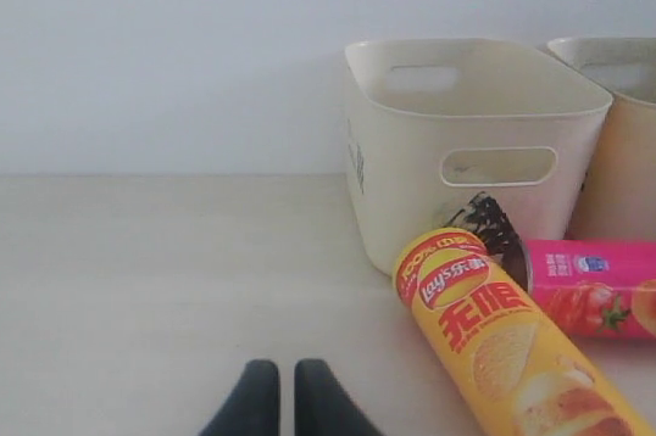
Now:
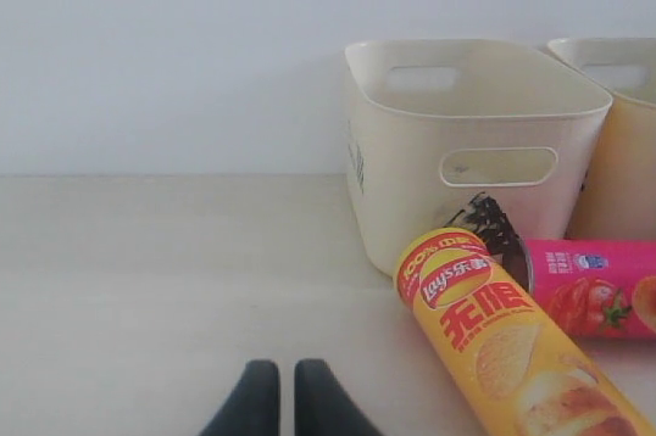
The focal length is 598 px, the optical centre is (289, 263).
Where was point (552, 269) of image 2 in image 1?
[552, 271]
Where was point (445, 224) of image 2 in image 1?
[445, 224]
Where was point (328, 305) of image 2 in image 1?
[327, 304]
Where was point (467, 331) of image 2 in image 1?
[465, 332]
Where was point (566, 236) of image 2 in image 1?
[566, 237]
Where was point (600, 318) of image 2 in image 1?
[599, 321]
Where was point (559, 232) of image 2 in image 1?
[558, 232]
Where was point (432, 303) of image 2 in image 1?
[430, 304]
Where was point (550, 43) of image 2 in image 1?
[550, 43]
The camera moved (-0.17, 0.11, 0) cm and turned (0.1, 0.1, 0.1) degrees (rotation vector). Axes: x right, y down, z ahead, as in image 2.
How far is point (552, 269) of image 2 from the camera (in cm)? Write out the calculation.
Same point in image 1: (552, 271)
Lens distortion: small
Without the rotation = (552, 271) rotated by (-0.1, -0.1, -0.1) degrees = (551, 272)
Parallax in y = 272 - 269 = 3 px, too small to triangulate
Depth by eye: about 40.0 cm
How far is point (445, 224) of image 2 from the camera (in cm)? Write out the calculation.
Same point in image 1: (445, 224)
Lens distortion: small
Without the rotation = (445, 224) rotated by (-0.1, -0.1, -0.1) degrees = (444, 225)
Parallax in x = 444 - 445 = -1 px, too small to triangulate
Depth by eye: about 45.8 cm
